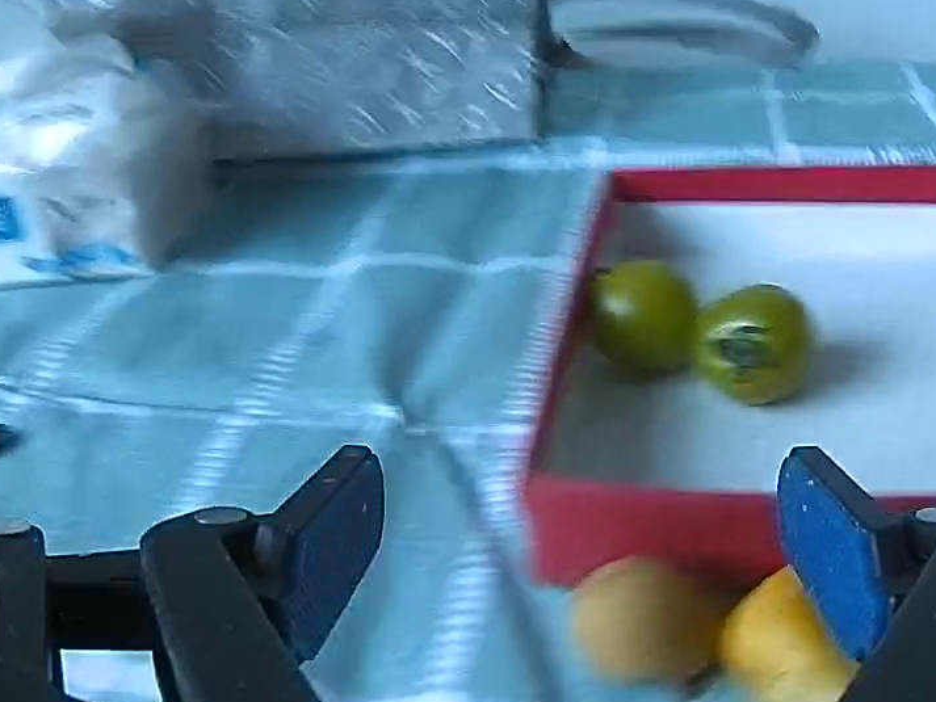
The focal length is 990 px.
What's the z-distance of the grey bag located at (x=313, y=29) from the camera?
about 472 mm

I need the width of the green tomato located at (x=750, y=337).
about 33 mm

